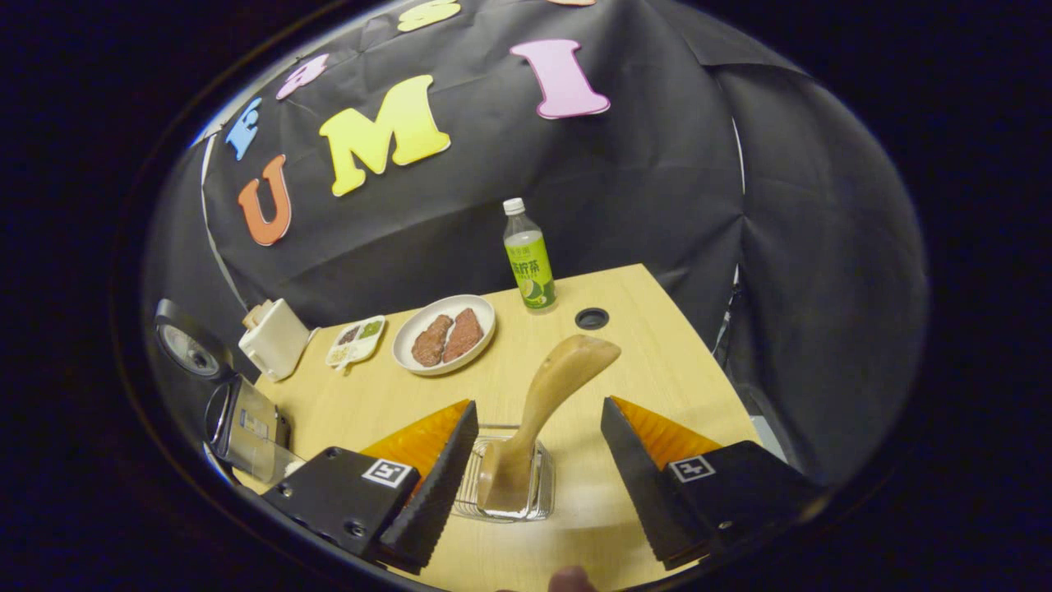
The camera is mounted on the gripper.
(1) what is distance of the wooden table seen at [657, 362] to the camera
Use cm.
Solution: 29.5
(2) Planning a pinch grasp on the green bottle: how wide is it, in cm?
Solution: 6.1
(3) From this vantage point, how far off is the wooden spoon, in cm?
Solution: 11.9
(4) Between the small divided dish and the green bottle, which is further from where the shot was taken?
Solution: small divided dish
